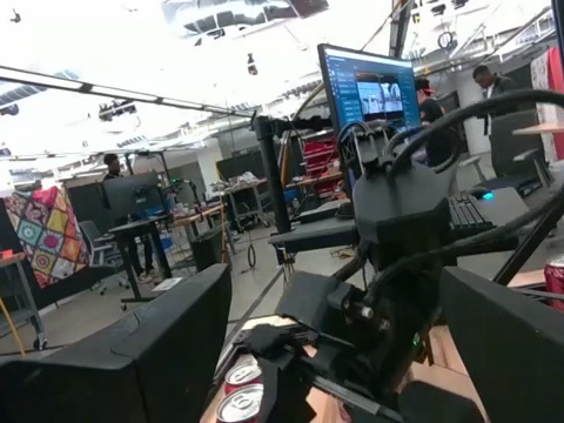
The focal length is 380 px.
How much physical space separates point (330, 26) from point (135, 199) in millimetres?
3122

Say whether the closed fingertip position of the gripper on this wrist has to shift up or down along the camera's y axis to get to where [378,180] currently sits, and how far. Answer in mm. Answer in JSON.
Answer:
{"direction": "up", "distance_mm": 42}

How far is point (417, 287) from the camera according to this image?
0.262 meters

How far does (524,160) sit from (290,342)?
367.3 cm

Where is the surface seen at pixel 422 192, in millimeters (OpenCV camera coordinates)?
(91, -13, 242)

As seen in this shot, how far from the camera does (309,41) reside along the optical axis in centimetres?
486.5

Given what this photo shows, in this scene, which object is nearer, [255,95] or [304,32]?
[304,32]

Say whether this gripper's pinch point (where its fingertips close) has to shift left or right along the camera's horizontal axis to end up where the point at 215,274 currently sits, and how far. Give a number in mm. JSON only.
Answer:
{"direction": "left", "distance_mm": 33}

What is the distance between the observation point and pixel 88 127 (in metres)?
5.288

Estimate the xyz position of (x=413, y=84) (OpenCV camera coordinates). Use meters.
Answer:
(0.520, -0.505, 1.481)

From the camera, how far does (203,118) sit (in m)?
5.590

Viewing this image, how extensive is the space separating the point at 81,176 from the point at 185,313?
5.980 m

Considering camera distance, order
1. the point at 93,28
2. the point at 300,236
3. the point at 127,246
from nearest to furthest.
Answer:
the point at 300,236
the point at 93,28
the point at 127,246

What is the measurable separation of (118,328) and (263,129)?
1226mm

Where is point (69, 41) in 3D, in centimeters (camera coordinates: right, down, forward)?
(-204.6, -164.2, 377.2)

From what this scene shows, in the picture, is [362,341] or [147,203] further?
[147,203]

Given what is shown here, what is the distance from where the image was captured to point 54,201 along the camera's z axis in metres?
5.223

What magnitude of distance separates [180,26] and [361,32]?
2153mm

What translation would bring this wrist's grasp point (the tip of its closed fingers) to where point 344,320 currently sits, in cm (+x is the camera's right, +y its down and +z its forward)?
(2.4, 4.9, 13.0)

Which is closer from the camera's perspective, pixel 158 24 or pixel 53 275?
pixel 158 24

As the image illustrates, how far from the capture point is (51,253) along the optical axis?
509.2 centimetres

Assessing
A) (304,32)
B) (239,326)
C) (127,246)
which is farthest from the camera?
(304,32)

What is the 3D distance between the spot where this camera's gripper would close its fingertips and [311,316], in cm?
13.5

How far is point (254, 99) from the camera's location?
537.4cm

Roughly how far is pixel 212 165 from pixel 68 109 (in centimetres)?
197.3

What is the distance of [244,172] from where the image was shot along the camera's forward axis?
18.617ft

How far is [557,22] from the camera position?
0.587 metres
